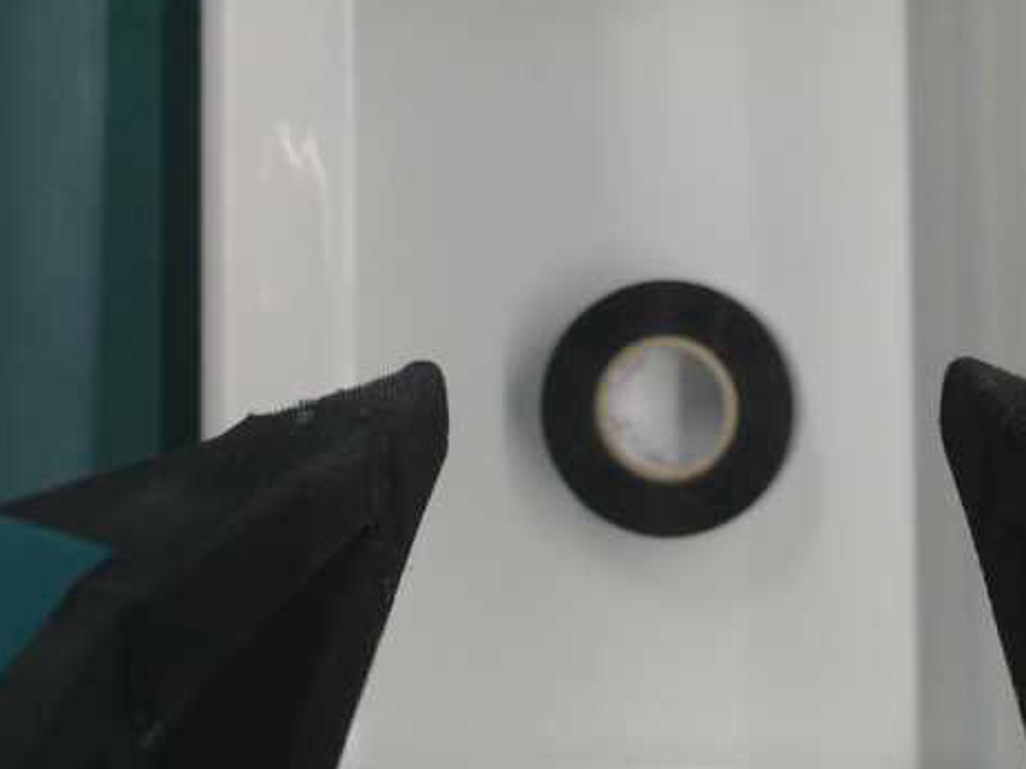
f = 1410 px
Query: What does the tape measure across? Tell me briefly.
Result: Probably around 6.5 cm.
